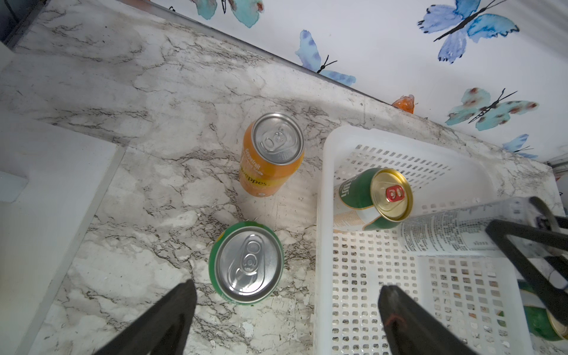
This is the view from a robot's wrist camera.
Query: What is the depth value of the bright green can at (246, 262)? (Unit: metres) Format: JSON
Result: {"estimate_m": 0.160}
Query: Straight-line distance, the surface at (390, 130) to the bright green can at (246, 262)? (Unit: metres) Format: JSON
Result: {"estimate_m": 0.378}
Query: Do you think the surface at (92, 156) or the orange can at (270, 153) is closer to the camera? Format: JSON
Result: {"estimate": "orange can at (270, 153)"}
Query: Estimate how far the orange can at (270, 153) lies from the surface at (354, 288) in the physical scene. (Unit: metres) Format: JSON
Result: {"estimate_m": 0.232}
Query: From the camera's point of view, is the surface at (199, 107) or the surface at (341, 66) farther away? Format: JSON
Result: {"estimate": "surface at (341, 66)"}
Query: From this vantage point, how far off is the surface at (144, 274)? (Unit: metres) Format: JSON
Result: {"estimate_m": 0.230}
